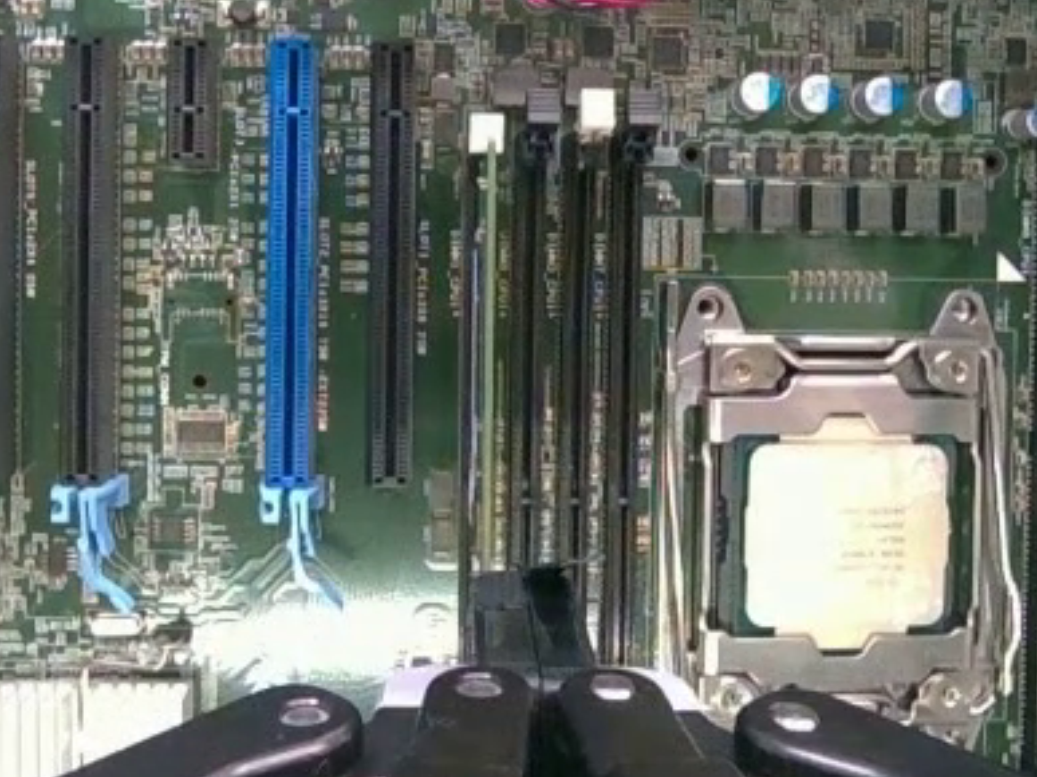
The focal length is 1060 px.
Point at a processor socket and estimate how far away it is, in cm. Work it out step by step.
Location: (845, 529)
Edge pixels: (663, 510), (1006, 517)
Apparent size = sqrt((1006 - 663)^2 + (517 - 510)^2) = 343 px
Physical size ≈ 7.6 cm
Depth = focal length * physical size / apparent size = 1060 * 7.6 / 343 = 23.5 cm
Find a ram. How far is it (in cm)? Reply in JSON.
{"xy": [480, 338], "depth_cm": 21.9}
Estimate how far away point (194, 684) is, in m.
0.221
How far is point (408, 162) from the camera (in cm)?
21.5
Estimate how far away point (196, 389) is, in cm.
22.0
